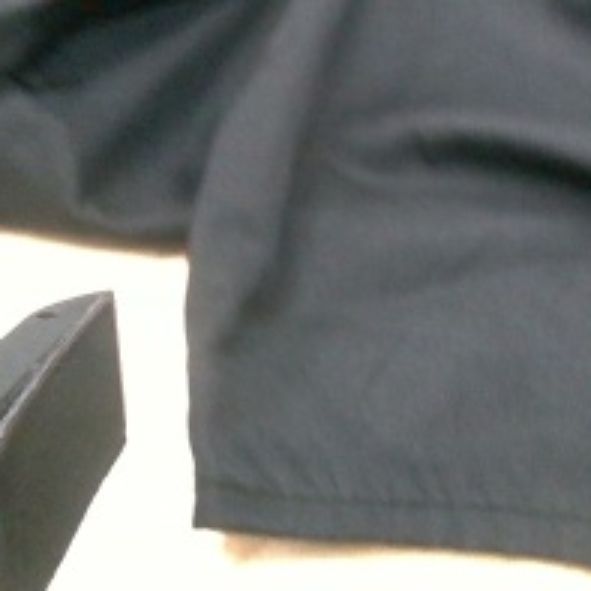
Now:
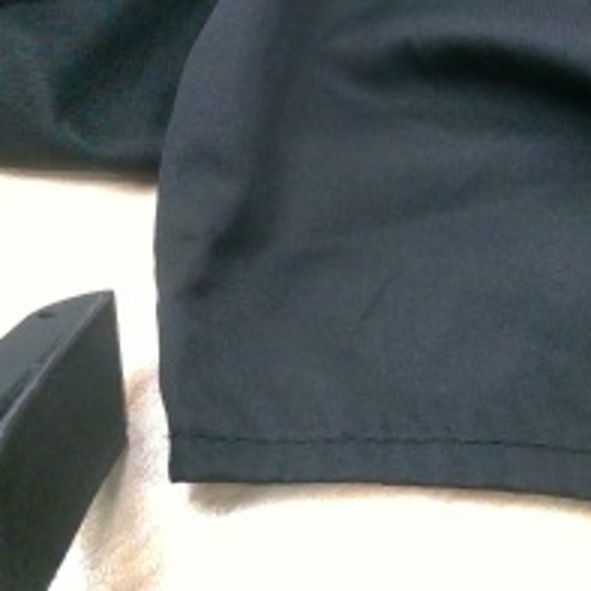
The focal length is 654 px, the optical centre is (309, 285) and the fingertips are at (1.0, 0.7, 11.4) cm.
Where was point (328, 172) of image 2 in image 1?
[339, 245]
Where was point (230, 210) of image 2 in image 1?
[257, 271]
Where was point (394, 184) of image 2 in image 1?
[399, 258]
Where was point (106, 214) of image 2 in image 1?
[127, 276]
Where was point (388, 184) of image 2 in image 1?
[393, 257]
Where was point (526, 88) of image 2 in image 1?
[521, 170]
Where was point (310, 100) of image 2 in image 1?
[322, 181]
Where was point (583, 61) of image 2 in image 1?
[574, 151]
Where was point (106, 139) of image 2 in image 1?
[124, 215]
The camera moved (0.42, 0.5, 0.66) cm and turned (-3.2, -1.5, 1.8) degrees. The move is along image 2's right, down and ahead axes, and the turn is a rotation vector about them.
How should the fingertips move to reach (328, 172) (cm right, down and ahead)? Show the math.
In image 1: (339, 245)
Lens distortion: small
With the camera's turn undone = (339, 245) rotated by (3.2, 1.5, -1.8) degrees = (355, 207)
Shift in y = 207 - 172 = 35 px
Pixels from centre = 207 - 285 = -78 px
Depth = (focal length × move down - pixels from centre × move ahead) / shift = (654 × 0.5 - (-78) × 0.66) / 35 = (327 - (-51.48)) / 35 = 378.48 / 35 = 10.8 cm
Right of the camera = (x - centre x) × depth / focal length = (328 - 309) × 10.8 / 654 = 0.3 cm
Down from the camera = (y - centre y) × depth / focal length = (172 - 285) × 10.8 / 654 = -1.9 cm
Offset = (right, down, depth) - fingertips = (0.3, -1.9, 10.8) - (1.0, 0.7, 11.4) = (-0.7, -2.6, -0.6) cm
Between the fingers? no
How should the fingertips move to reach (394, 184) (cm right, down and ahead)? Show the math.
In image 1: (399, 258)
Lens distortion: small
With the camera's turn undone = (399, 258) rotated by (3.2, 1.5, -1.8) degrees = (415, 218)
Shift in y = 218 - 184 = 34 px
Pixels from centre = 218 - 285 = -67 px
Depth = (focal length × move down - pixels from centre × move ahead) / shift = (654 × 0.5 - (-67) × 0.66) / 34 = (327 - (-44.22)) / 34 = 371.22 / 34 = 10.9 cm
Right of the camera = (x - centre x) × depth / focal length = (394 - 309) × 10.9 / 654 = 1.4 cm
Down from the camera = (y - centre y) × depth / focal length = (184 - 285) × 10.9 / 654 = -1.7 cm
Offset = (right, down, depth) - fingertips = (1.4, -1.7, 10.9) - (1.0, 0.7, 11.4) = (0.4, -2.4, -0.5) cm
Between the fingers? no
